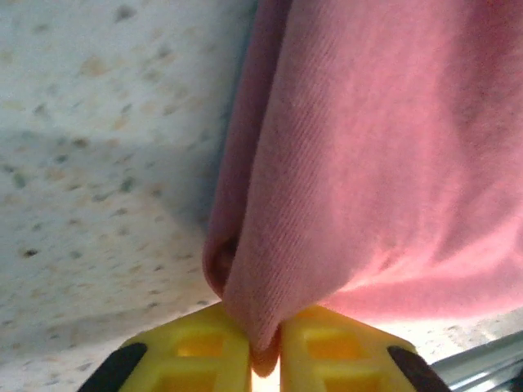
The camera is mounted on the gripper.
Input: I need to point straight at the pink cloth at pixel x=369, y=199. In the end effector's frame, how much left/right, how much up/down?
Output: Move the gripper 3.0 centimeters right and 3.0 centimeters up.
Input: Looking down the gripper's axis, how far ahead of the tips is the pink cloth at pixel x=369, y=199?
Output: About 1.5 centimeters.
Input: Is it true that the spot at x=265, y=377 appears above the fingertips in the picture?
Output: No.
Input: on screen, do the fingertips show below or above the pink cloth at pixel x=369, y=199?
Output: The fingertips appear below the pink cloth at pixel x=369, y=199 in the frame.
